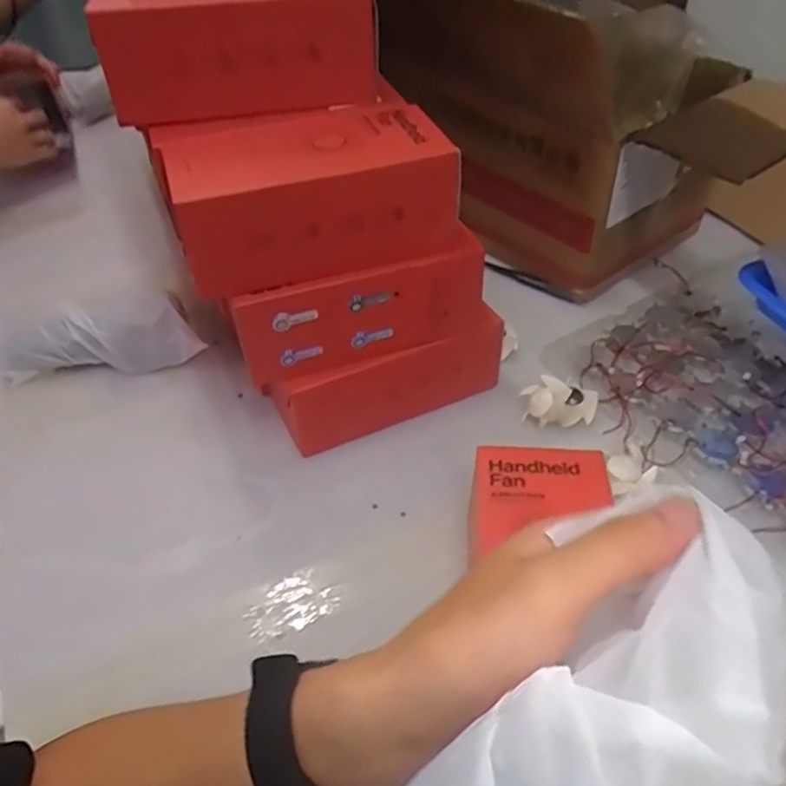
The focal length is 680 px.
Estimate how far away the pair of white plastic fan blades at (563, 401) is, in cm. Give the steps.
Opposite edges: (521, 391), (593, 418)
Physical size ≈ 6.3 cm
Size in pixels = √((593 − 521)² + (418 − 391)²) = 77 px
Distance from the camera = focal length × physical size / size in pixels = 680 × 6.3 / 77 = 55.6 cm
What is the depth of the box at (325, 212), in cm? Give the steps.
Opposite edges: (173, 220), (460, 159)
Physical size ≈ 20.5 cm
Size in pixels = √((460 − 173)² + (220 − 159)²) = 293 px
Distance from the camera = focal length × physical size / size in pixels = 680 × 20.5 / 293 = 47.6 cm
